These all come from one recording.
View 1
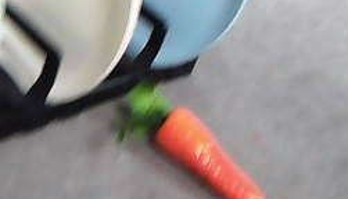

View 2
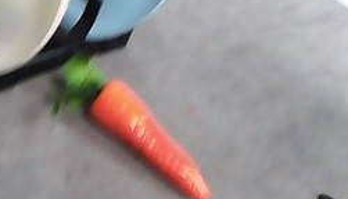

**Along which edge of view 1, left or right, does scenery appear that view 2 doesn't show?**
left

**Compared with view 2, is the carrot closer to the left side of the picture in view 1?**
no

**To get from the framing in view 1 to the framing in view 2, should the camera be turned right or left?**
right

